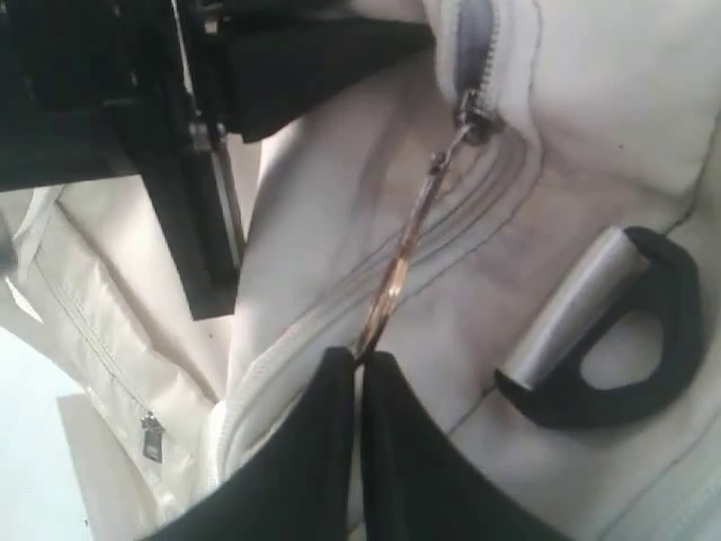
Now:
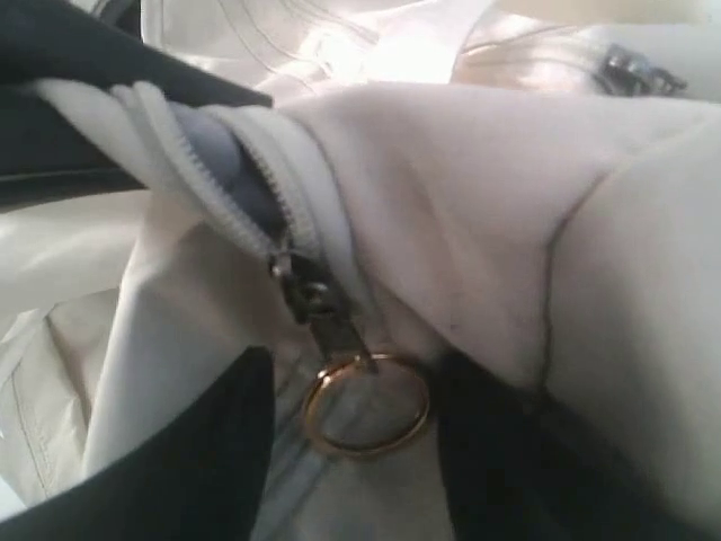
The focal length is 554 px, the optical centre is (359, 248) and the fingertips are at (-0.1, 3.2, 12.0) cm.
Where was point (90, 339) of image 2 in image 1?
[101, 211]
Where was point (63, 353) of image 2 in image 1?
[79, 227]
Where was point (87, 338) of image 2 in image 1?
[98, 211]
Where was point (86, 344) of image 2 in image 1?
[98, 215]
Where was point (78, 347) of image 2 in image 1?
[92, 220]
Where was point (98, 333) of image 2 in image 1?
[108, 204]
